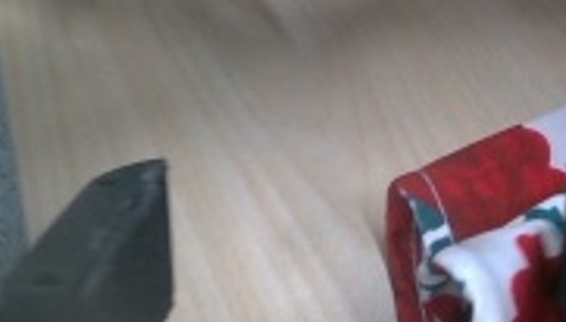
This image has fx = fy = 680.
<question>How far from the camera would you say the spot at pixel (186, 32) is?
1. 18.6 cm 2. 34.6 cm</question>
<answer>1</answer>
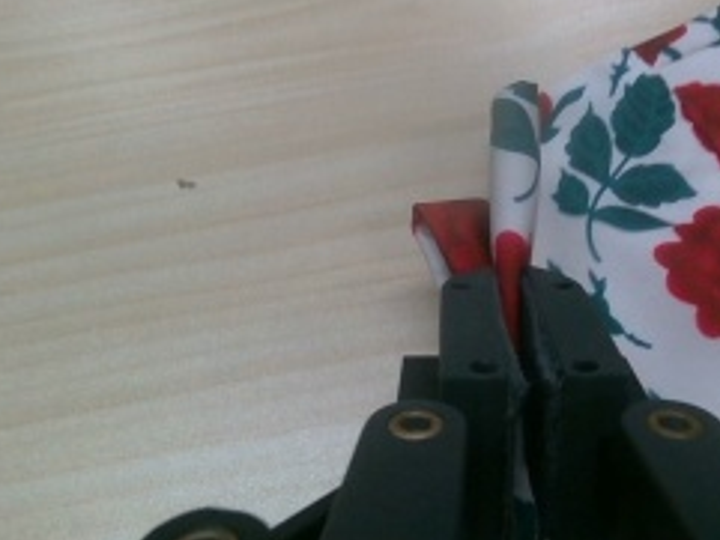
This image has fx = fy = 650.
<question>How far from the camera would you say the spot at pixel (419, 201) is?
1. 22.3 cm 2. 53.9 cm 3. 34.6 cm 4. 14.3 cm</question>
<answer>4</answer>
